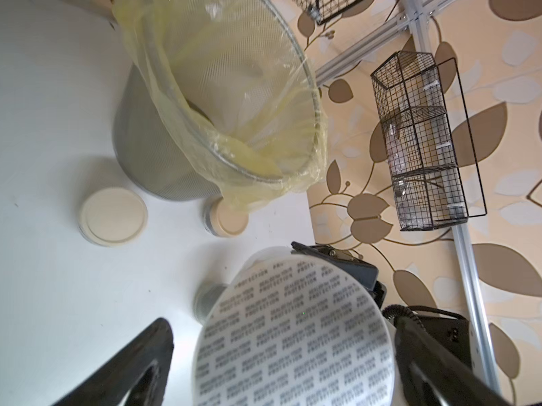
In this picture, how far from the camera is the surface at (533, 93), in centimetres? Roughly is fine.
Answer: 43 centimetres
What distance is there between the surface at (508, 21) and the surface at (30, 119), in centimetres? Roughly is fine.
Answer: 90 centimetres
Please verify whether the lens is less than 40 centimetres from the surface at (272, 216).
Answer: nope
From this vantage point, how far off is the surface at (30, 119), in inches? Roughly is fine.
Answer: 14 inches
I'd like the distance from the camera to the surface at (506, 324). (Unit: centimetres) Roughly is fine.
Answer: 48 centimetres
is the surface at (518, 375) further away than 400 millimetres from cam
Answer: yep
